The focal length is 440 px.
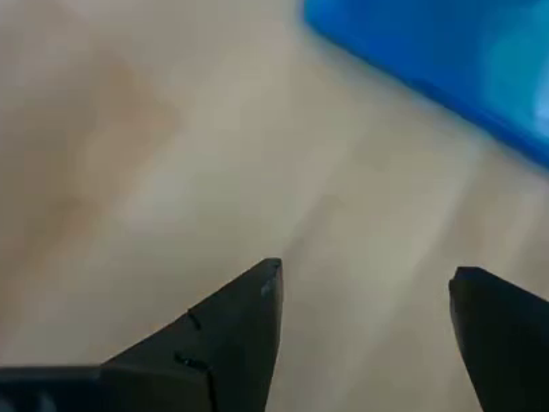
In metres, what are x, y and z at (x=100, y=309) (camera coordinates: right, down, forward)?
(-0.043, 0.026, 0.114)

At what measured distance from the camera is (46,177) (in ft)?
0.354

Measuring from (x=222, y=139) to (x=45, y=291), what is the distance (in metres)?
0.058

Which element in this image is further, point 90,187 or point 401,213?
point 401,213

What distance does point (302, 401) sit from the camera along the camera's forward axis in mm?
142

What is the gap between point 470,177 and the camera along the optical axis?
0.175 m

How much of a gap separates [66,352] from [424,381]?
0.128 m

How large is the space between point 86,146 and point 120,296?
0.038 metres

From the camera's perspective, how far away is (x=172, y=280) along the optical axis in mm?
122

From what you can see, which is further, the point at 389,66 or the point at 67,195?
the point at 389,66

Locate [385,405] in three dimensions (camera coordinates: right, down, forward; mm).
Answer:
(42, 75, 159)

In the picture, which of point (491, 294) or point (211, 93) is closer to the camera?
point (491, 294)

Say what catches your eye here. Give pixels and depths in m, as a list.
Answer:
- case (486, 50): 0.169 m

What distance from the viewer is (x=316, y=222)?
14.2 centimetres

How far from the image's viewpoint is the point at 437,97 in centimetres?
16.3

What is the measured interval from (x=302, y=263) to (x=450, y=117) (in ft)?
0.287

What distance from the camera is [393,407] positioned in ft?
0.527

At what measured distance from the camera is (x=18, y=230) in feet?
0.347
